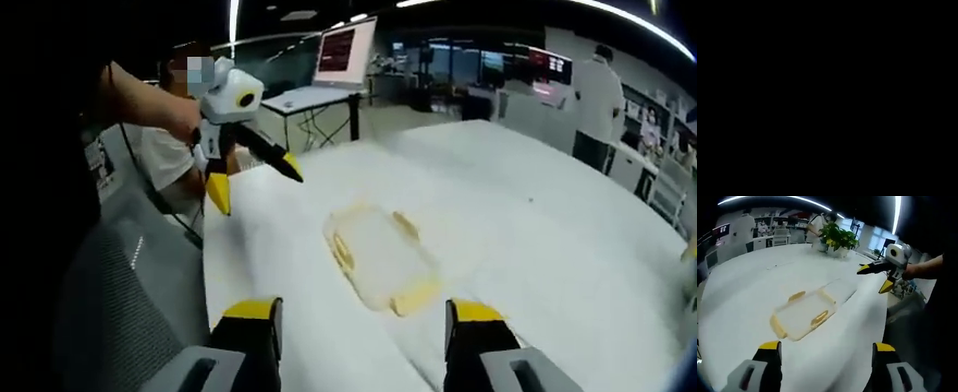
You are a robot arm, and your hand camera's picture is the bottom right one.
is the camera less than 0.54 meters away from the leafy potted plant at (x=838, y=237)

no

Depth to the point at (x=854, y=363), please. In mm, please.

Somewhere near 164 millimeters.

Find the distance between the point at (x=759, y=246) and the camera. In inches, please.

About 74.5 inches.

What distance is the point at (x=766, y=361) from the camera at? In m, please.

I'd say 0.054 meters.

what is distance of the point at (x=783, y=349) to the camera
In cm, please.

It's roughly 15.7 centimeters from the lens.

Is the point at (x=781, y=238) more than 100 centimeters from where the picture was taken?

yes

